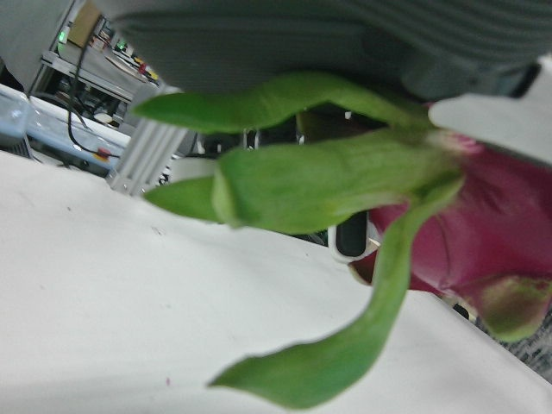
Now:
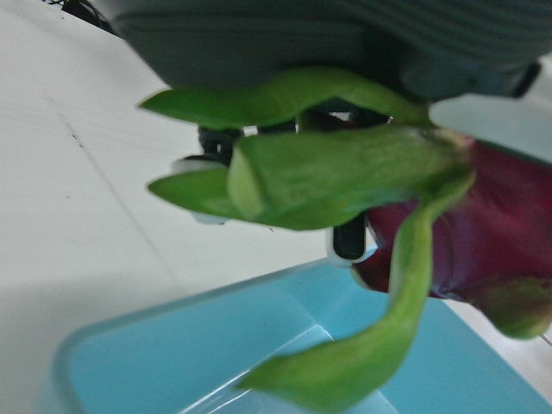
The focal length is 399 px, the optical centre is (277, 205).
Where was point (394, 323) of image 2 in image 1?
moved
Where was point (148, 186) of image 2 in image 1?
moved
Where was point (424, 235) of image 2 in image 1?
moved
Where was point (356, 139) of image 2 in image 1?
moved
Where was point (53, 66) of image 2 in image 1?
[216, 282]
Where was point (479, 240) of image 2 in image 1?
moved
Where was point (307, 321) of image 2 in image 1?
out of view
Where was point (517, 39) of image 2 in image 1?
on the gripper
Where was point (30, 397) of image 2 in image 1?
out of view
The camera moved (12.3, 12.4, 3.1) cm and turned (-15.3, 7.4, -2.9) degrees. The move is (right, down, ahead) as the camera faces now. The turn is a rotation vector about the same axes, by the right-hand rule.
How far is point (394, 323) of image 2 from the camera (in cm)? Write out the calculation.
In image 1: it moved, so can't triangulate
Estimated depth ≈ 10.1 cm
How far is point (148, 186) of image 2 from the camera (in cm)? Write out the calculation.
In image 1: it moved, so can't triangulate
Estimated depth ≈ 11.1 cm
